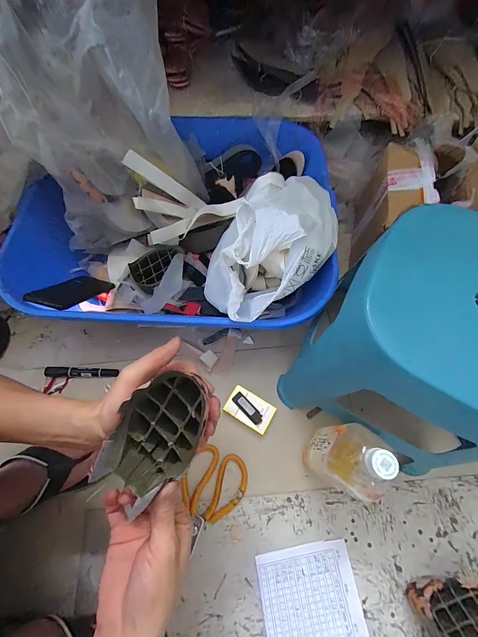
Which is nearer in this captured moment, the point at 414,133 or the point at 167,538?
the point at 167,538

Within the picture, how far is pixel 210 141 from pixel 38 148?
1.259ft

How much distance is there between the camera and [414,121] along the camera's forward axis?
2.299 feet

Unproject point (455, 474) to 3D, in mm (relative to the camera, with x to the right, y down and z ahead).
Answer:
(391, 282, 498)

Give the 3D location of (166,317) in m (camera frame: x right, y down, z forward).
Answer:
(-0.115, -0.002, 0.441)

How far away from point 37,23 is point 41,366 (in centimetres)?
59.4

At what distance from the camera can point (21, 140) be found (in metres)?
0.449

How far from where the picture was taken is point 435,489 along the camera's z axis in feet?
1.607

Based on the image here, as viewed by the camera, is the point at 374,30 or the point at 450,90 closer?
the point at 374,30

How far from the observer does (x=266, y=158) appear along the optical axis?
0.663 m

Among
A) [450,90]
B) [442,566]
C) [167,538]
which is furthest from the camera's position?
[450,90]

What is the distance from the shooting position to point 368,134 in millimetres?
711

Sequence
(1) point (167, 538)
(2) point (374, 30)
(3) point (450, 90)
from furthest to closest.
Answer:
(3) point (450, 90) > (2) point (374, 30) > (1) point (167, 538)

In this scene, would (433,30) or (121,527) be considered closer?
(121,527)

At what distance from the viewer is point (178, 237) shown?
22.56 inches

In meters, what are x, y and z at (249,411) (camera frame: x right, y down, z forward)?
(0.020, 0.173, 0.511)

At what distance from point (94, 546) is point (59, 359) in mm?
346

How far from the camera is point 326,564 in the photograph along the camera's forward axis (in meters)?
0.445

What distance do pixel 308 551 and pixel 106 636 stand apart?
339mm

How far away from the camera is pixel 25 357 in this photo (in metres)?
0.578

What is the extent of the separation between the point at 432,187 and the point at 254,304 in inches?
16.77

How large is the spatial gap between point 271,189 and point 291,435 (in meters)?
0.444

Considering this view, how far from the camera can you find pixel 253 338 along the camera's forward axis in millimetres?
605
